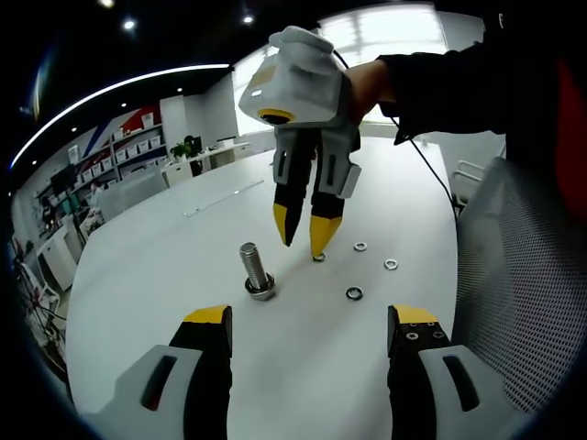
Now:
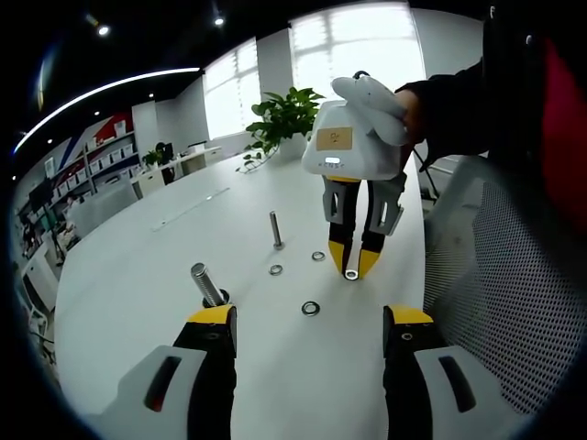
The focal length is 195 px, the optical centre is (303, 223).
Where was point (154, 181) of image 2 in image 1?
[182, 173]
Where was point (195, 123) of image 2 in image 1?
[225, 118]
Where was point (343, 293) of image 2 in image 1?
[384, 282]
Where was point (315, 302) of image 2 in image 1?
[359, 288]
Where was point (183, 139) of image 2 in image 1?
[212, 134]
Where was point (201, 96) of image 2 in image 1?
[230, 92]
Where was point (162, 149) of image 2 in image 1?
[191, 142]
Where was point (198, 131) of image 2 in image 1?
[227, 126]
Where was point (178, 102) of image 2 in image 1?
[207, 97]
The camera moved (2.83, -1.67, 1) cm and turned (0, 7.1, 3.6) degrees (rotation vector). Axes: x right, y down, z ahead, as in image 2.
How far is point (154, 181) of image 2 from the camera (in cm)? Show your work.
In image 1: (182, 173)
Lens distortion: too large to triangulate
Estimated depth ≈ 219.8 cm
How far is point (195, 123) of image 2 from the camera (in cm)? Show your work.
In image 1: (225, 118)
Lens distortion: too large to triangulate
Estimated depth ≈ 394.5 cm
